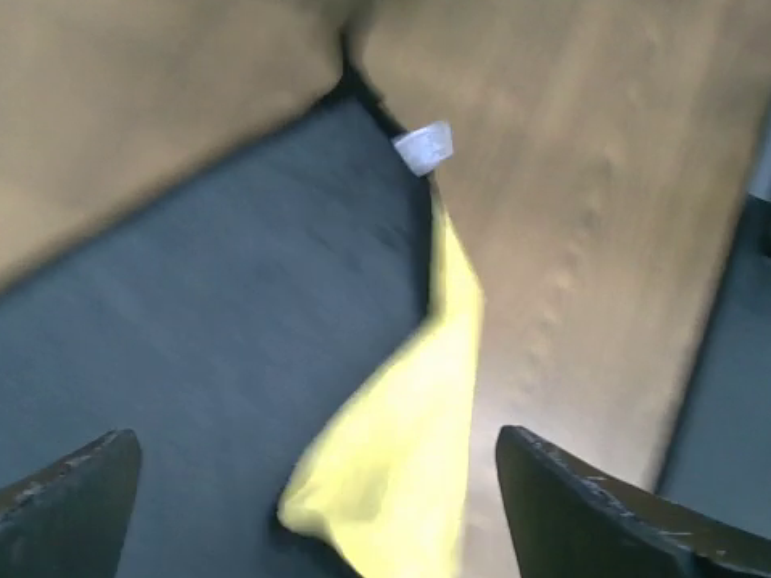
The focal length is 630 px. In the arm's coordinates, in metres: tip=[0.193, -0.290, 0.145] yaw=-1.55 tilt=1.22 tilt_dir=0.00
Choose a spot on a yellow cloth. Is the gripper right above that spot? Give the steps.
Yellow cloth: pixel (379, 485)
Going straight down, the gripper lands at: (303, 502)
Error right in the picture ≈ 0.034 m
Error up in the picture ≈ 0.007 m
Picture right, in the arm's axes = (cos(yaw), sin(yaw)) = (cos(-1.55), sin(-1.55)) = (0.021, -1.000)
Picture up, in the arm's axes = (-sin(yaw), cos(yaw)) = (1.000, 0.021)
Move = error right × picture right + error up × picture up = 0.034 × (0.021, -1.000) + 0.007 × (1.000, 0.021) = (0.008, -0.034) m
Target = tip + move = (0.193, -0.290) + (0.008, -0.034) = (0.201, -0.324) m
Distance to move = √(0.008² + (-0.034)²) = 0.035 m
Lined up (within 0.02 m)? 0.035 ≥ 0.02, so no
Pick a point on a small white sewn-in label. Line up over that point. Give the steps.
Small white sewn-in label: pixel (425, 147)
Going straight down, the gripper lands at: (303, 502)
Error right in the picture ≈ 0.066 m
Error up in the picture ≈ 0.187 m
Picture right, in the arm's axes = (cos(yaw), sin(yaw)) = (cos(-1.55), sin(-1.55)) = (0.021, -1.000)
Picture up, in the arm's axes = (-sin(yaw), cos(yaw)) = (1.000, 0.021)
Move = error right × picture right + error up × picture up = 0.066 × (0.021, -1.000) + 0.187 × (1.000, 0.021) = (0.188, -0.062) m
Target = tip + move = (0.193, -0.290) + (0.188, -0.062) = (0.381, -0.352) m
Distance to move = √(0.188² + (-0.062)²) = 0.198 m
Lined up before moving (within 0.02 m)? 0.198 ≥ 0.02, so no
